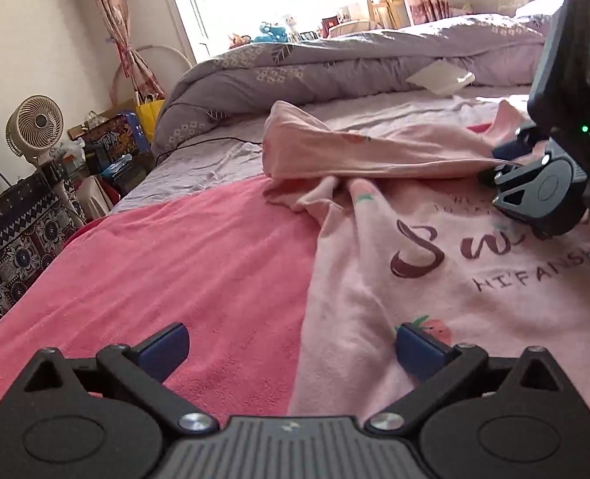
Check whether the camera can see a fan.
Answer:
yes
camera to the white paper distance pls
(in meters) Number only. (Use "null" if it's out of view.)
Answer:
0.697
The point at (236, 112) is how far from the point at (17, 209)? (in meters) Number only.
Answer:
0.979
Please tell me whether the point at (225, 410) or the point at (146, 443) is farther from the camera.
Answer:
point at (225, 410)
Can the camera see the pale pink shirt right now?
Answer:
yes
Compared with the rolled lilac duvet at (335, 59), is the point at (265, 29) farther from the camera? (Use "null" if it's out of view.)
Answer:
yes
